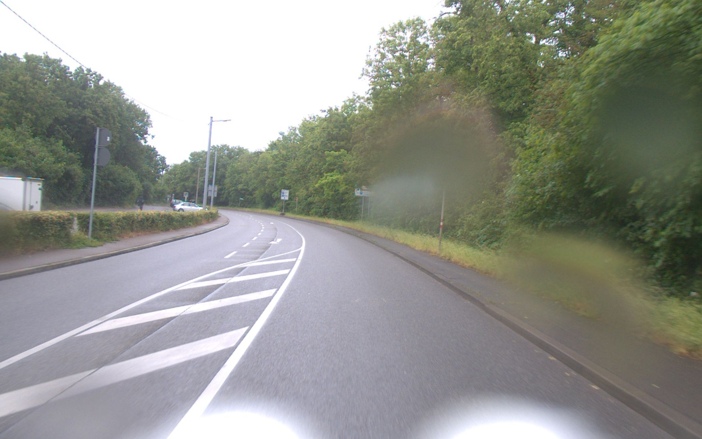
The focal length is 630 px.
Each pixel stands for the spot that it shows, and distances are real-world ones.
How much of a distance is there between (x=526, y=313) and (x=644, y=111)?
483 centimetres

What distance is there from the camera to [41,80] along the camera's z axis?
67780 millimetres

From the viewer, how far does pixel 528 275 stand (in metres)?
12.6

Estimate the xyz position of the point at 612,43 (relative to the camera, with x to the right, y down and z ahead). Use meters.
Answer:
(3.78, -2.44, 8.98)

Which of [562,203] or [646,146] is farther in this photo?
[562,203]

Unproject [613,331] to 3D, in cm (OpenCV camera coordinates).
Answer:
(329, 133, 781)

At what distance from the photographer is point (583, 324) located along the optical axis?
8.35 m

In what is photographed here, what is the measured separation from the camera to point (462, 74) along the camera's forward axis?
107 ft

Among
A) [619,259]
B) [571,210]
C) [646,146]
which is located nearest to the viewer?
[646,146]

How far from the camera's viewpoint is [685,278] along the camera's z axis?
10.4 m

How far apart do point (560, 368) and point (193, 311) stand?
18.1ft

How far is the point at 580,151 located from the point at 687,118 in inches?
146

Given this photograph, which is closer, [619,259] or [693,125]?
[693,125]

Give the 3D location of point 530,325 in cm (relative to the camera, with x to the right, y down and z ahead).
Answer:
(231, 129, 803)

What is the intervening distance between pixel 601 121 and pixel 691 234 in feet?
8.31

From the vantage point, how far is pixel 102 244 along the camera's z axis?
20.8m

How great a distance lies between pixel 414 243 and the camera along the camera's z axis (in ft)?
90.6

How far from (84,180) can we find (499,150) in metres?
62.4

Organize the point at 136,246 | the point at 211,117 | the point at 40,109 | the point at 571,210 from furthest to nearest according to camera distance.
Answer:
the point at 40,109
the point at 211,117
the point at 136,246
the point at 571,210

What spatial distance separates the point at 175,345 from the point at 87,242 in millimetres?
14792

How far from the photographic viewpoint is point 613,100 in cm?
1170

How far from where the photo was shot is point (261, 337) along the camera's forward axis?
767 centimetres

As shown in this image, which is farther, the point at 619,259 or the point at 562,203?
the point at 562,203
